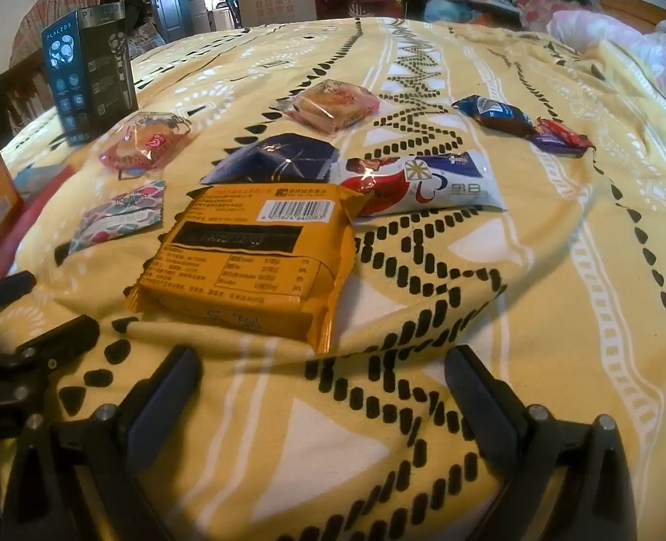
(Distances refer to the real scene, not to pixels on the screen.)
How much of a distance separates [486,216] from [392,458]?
0.405 feet

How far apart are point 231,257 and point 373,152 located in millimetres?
120

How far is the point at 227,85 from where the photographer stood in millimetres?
291

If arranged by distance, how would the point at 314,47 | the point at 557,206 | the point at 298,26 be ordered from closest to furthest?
1. the point at 557,206
2. the point at 314,47
3. the point at 298,26

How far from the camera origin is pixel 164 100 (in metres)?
0.288

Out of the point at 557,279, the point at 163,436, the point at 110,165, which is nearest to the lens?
the point at 163,436

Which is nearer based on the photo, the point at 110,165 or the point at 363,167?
the point at 363,167

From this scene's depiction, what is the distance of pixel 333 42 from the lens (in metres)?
0.450

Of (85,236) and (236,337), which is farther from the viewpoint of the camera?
(85,236)

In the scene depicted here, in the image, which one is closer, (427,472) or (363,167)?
(427,472)

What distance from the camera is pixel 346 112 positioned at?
0.216 meters

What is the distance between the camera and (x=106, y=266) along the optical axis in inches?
5.05

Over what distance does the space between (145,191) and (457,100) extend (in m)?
0.303

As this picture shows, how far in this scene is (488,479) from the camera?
65 millimetres

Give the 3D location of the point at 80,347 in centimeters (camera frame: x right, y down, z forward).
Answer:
(-11.9, 3.7, 9.7)

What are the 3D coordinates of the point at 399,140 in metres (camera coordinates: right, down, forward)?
(0.048, -0.091, 0.190)

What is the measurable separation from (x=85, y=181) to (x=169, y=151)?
9.4 centimetres

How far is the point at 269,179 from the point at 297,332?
89mm

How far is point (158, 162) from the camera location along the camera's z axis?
191mm

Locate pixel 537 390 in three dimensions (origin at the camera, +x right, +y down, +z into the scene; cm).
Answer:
(7.6, 4.4, 8.2)

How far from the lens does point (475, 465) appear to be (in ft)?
0.228

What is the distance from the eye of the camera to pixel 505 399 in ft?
0.227

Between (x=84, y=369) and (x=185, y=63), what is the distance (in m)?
0.633
